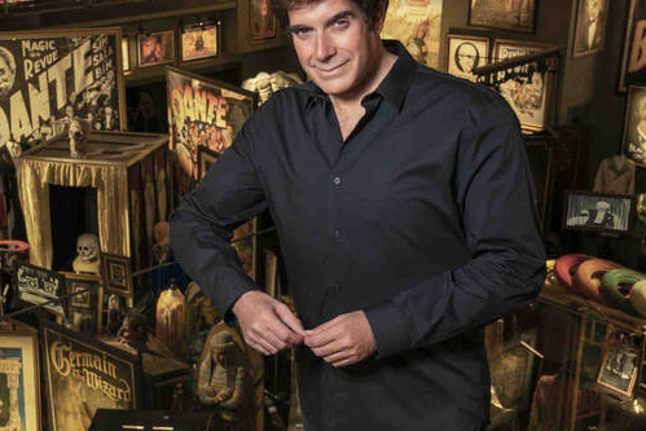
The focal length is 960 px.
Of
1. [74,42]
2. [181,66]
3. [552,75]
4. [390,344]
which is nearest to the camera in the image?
[390,344]

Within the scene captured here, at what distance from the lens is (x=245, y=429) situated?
594 cm

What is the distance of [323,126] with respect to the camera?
66.0 inches

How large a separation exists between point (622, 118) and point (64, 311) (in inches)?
321

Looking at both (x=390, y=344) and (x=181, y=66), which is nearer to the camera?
(x=390, y=344)

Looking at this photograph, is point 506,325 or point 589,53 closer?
point 506,325

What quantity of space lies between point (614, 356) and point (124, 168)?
4.30 m

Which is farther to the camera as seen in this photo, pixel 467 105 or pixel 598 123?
pixel 598 123

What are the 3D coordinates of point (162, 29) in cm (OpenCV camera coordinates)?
(-231, -265, 1386)

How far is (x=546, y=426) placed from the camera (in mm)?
4326

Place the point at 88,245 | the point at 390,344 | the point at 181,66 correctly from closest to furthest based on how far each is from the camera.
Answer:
the point at 390,344, the point at 88,245, the point at 181,66

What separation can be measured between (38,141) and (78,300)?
8.78 ft

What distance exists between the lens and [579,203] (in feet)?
26.8

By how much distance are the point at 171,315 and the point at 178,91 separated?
3.06m

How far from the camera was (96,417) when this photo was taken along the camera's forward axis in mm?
4397

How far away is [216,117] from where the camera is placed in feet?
26.9

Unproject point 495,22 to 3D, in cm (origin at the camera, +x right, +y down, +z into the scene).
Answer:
(204, -231, 1242)

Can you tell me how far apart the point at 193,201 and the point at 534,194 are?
61 cm

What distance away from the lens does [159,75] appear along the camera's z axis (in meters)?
14.0

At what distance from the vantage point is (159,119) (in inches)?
562

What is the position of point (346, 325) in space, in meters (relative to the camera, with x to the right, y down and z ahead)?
(0.03, 0.17, 1.51)

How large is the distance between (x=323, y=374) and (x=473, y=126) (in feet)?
1.72

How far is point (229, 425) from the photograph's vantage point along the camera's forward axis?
5.90 metres
